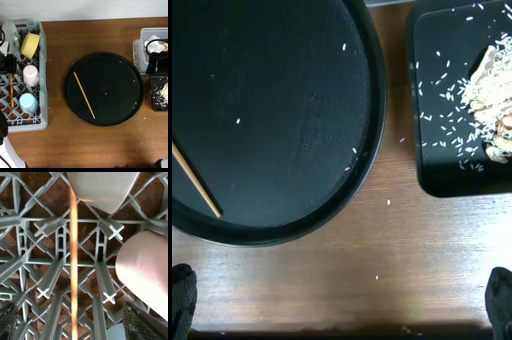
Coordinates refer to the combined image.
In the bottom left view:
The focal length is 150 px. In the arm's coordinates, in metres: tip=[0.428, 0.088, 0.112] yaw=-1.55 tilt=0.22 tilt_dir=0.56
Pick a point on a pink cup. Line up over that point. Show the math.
Pink cup: at (164, 274)
Going straight down, the gripper lands at: (79, 261)
Error right in the image ≈ 0.065 m
Error up in the image ≈ 0.018 m (measured in the arm's xy plane; from this camera angle, the point appears below the landing spot)
Image right, in the arm's axes = (cos(yaw), sin(yaw)) = (cos(-1.55), sin(-1.55)) = (0.021, -1.000)
Image up, in the arm's axes = (-sin(yaw), cos(yaw)) = (1.000, 0.021)
Move = error right × image right + error up × image up = 0.065 × (0.021, -1.000) + 0.018 × (1.000, 0.021) = (0.019, -0.065) m
Goal = tip + move = (0.428, 0.088) + (0.019, -0.065) = (0.447, 0.023) m
Distance to move = √(0.019² + (-0.065)²) = 0.068 m
Lined up before the move (within 0.02 m)? 0.068 ≥ 0.02, so no
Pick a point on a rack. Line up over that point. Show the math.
Rack: at (38, 265)
Going straight down, the gripper lands at: (79, 261)
Error right in the image ≈ -0.056 m
Error up in the image ≈ -0.010 m
Image right, in the arm's axes = (cos(yaw), sin(yaw)) = (cos(-1.55), sin(-1.55)) = (0.021, -1.000)
Image up, in the arm's axes = (-sin(yaw), cos(yaw)) = (1.000, 0.021)
Move = error right × image right + error up × image up = -0.056 × (0.021, -1.000) + (-0.010) × (1.000, 0.021) = (-0.011, 0.056) m
Goal = tip + move = (0.428, 0.088) + (-0.011, 0.056) = (0.417, 0.144) m
Distance to move = √((-0.011)² + 0.056²) = 0.057 m
Lined up before the move (within 0.02 m)? 0.057 ≥ 0.02, so no
